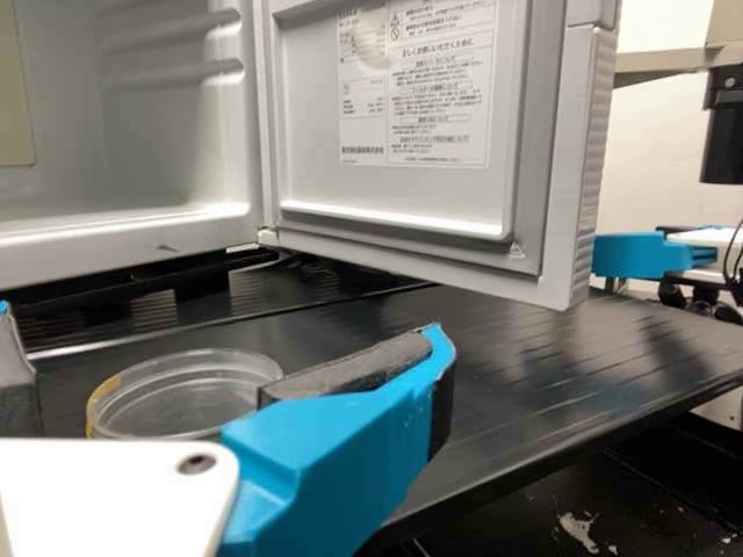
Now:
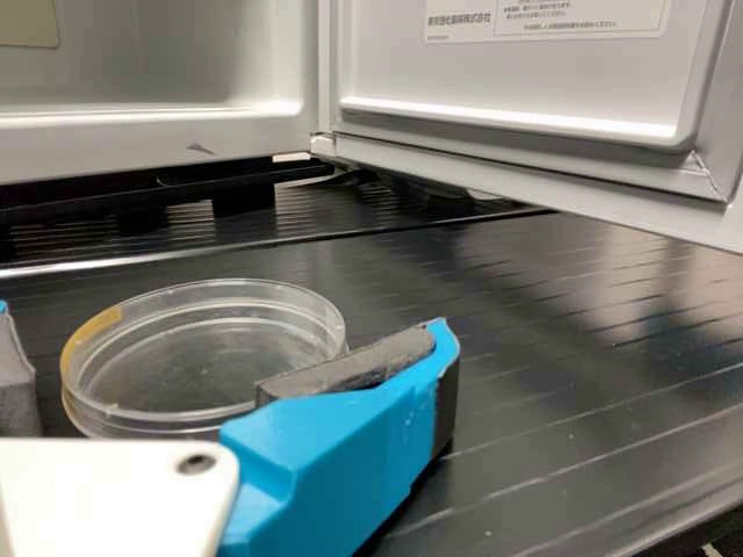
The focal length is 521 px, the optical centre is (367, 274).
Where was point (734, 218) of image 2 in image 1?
[544, 286]
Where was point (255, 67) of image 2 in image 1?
[209, 178]
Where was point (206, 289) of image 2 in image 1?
[181, 358]
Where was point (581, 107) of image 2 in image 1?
[446, 212]
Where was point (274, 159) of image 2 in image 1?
[228, 251]
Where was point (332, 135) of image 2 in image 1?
[275, 229]
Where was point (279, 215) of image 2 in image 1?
[233, 297]
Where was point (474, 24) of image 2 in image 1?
[373, 154]
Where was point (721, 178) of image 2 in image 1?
[532, 259]
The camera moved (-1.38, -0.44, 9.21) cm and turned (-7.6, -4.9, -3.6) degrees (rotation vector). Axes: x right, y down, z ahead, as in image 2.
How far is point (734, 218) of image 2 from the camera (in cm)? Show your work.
In image 1: (544, 286)
Lens distortion: small
Corrected for the turn = (544, 286) rotated by (7.6, 4.9, 3.6) degrees = (597, 229)
Parallax in x = 597 - 734 = -137 px
Pixels from centre = 597 - 367 = 230 px
Depth = (focal length * move right - pixels from centre * move ahead) / parallax = (521 * (-1.38) - 230 * 9.21) / (-137) = (-718.98 - 2118.3) / (-137) = -2837.28 / (-137) = 20.7 cm
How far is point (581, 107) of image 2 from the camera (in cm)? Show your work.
In image 1: (446, 212)
Lens distortion: small
Corrected for the turn = (446, 212) rotated by (7.6, 4.9, 3.6) degrees = (501, 145)
Parallax in x = 501 - 581 = -80 px
Pixels from centre = 501 - 367 = 134 px
Depth = (focal length * move right - pixels from centre * move ahead) / parallax = (521 * (-1.38) - 134 * 9.21) / (-80) = (-718.98 - 1234.14) / (-80) = -1953.12 / (-80) = 24.4 cm
